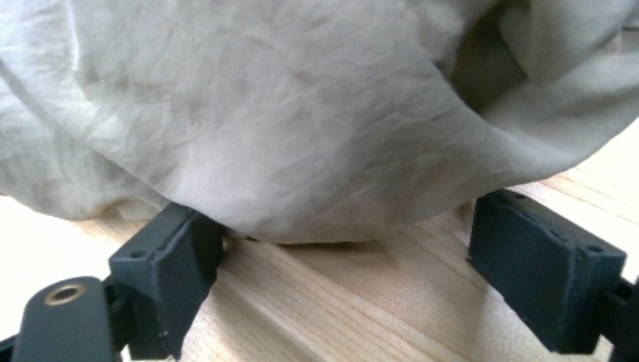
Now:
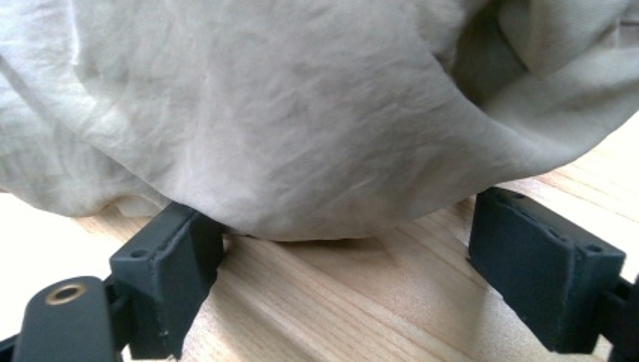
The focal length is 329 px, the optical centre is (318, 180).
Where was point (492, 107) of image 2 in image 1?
[492, 114]
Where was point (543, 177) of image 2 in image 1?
[544, 180]
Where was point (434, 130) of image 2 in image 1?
[436, 134]
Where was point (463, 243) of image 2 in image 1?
[464, 245]
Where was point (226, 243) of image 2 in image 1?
[226, 245]
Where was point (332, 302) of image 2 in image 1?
[332, 305]
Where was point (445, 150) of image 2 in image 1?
[447, 154]
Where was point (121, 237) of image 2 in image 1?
[120, 239]
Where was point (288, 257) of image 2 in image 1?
[288, 259]
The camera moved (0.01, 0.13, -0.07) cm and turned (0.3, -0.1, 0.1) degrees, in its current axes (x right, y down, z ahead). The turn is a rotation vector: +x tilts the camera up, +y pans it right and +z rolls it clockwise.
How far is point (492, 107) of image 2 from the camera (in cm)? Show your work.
Match in image 1: (492, 114)
Lens distortion: small
Corrected for the turn = (492, 114) rotated by (-0.3, 0.1, -0.1) degrees = (492, 115)
Parallax in y = 115 - 107 = 8 px, too small to triangulate
Depth: about 6.1 cm
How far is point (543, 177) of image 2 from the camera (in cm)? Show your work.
Match in image 1: (544, 180)
Lens distortion: small
Corrected for the turn = (544, 180) rotated by (-0.3, 0.1, -0.1) degrees = (545, 181)
Parallax in y = 181 - 177 = 4 px, too small to triangulate
Depth: about 11.9 cm
